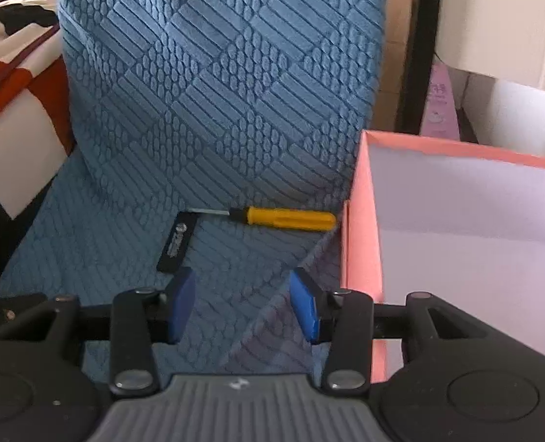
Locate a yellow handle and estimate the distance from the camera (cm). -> (289, 218), 38 cm
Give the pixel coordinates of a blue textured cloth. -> (226, 83)
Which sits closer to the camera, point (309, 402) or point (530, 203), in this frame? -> Point (309, 402).
